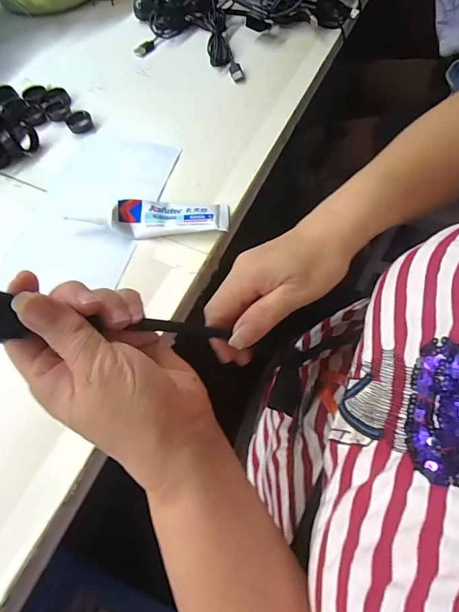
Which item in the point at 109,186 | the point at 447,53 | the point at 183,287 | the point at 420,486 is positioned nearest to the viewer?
the point at 420,486

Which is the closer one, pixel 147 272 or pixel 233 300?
pixel 233 300

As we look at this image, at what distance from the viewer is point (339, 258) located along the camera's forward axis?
0.854ft

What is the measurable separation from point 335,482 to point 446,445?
6.2cm

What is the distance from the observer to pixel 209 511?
7.54 inches

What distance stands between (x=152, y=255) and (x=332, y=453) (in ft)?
0.705

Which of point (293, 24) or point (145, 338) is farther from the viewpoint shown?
point (293, 24)

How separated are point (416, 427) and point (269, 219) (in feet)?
1.857

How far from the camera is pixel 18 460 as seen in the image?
280 mm

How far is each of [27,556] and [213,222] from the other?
0.269 m

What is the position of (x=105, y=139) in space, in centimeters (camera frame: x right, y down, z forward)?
(-14.1, -18.9, 40.5)

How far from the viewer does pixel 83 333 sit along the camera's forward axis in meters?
0.189

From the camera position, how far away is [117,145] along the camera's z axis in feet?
1.315

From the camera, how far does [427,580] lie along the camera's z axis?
15.4 cm

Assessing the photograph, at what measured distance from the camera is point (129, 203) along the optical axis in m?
0.345

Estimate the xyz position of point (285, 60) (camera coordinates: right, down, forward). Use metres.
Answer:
(0.075, -0.331, 0.473)

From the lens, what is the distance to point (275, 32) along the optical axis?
0.491 metres

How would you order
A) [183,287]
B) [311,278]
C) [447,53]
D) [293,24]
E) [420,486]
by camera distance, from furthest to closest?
[447,53], [293,24], [183,287], [311,278], [420,486]

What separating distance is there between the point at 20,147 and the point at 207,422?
0.367m

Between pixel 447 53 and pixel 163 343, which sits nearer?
pixel 163 343

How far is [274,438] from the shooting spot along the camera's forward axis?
0.326 meters

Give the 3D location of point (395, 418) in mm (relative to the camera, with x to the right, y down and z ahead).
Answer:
(89, 59, 213)

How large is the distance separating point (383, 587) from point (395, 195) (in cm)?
23.4
